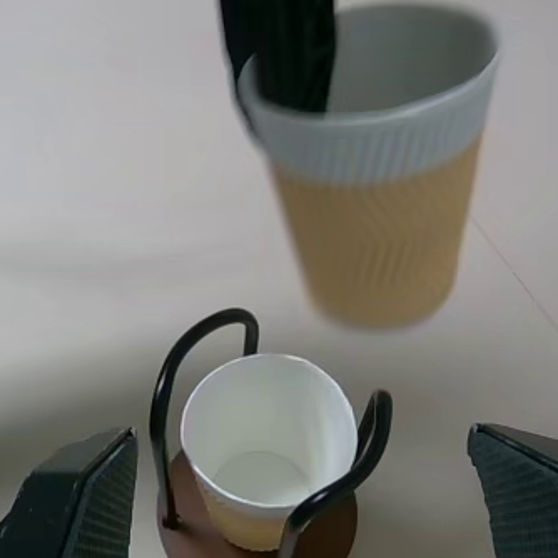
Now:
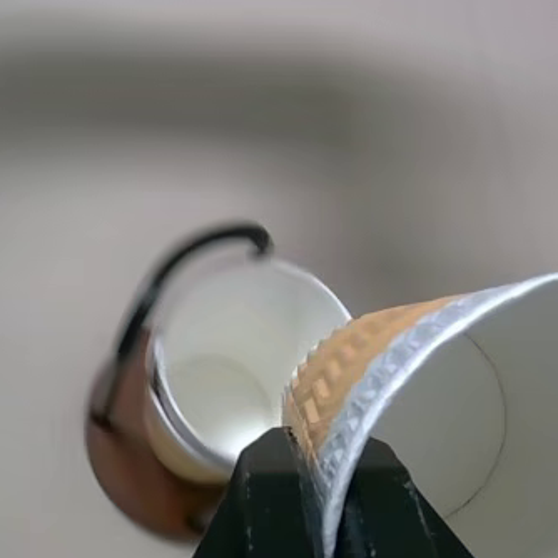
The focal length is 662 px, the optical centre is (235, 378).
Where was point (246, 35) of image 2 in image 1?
[214, 190]
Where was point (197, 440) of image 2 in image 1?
[252, 505]
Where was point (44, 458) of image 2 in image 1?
out of view
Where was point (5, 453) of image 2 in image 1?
out of view
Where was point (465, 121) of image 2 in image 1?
hidden
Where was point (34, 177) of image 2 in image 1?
[72, 348]
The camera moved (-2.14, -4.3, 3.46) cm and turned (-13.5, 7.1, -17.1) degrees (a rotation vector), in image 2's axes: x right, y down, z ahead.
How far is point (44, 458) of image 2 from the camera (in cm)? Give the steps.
In image 1: out of view, so can't triangulate
Estimated depth ≈ 30.8 cm
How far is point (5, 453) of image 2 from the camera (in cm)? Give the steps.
In image 1: out of view, so can't triangulate
Estimated depth ≈ 30.4 cm
